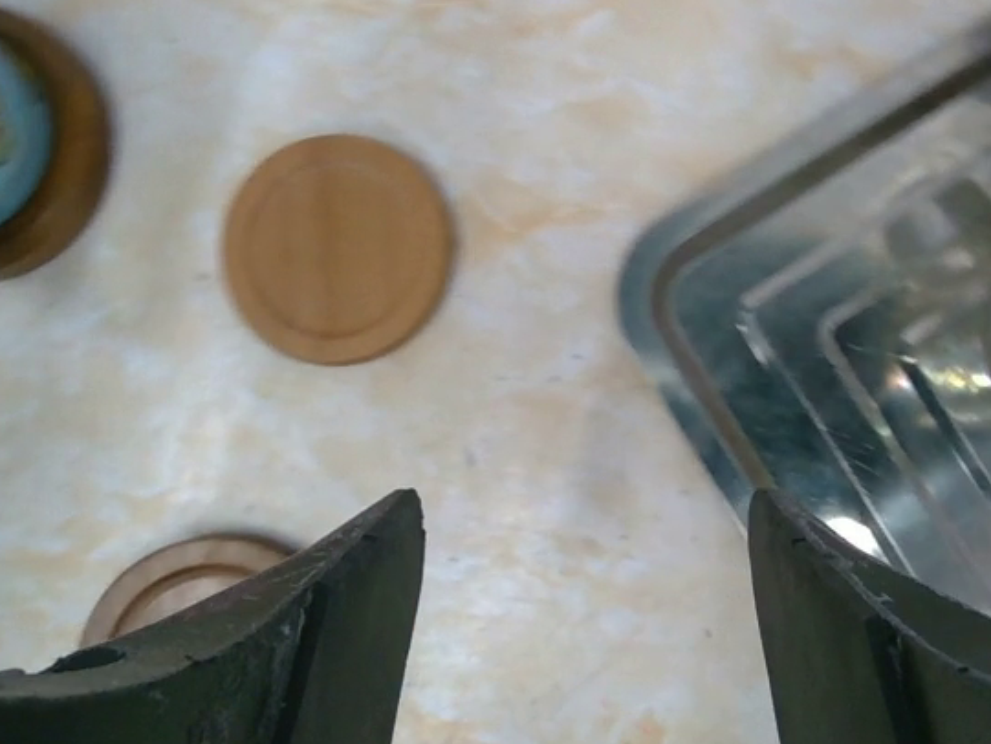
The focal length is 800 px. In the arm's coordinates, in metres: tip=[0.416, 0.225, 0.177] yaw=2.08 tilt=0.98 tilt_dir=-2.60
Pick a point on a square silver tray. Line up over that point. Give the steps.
Square silver tray: at (913, 446)
Where the gripper would land: (608, 491)
Gap right in the picture ≈ 0.116 m
Gap up in the picture ≈ 0.018 m
Picture right, in the arm's axes = (cos(yaw), sin(yaw)) = (cos(2.08), sin(2.08)) = (-0.487, 0.873)
Picture up, in the arm's axes = (-sin(yaw), cos(yaw)) = (-0.873, -0.487)
Move = gap right × picture right + gap up × picture up = 0.116 × (-0.487, 0.873) + 0.018 × (-0.873, -0.487) = (-0.072, 0.093) m
Goal = tip + move = (0.416, 0.225) + (-0.072, 0.093) = (0.344, 0.318) m
Distance to move = √((-0.072)² + 0.093²) = 0.118 m
Lined up to begin with (within 0.02 m)? 0.118 ≥ 0.02, so no
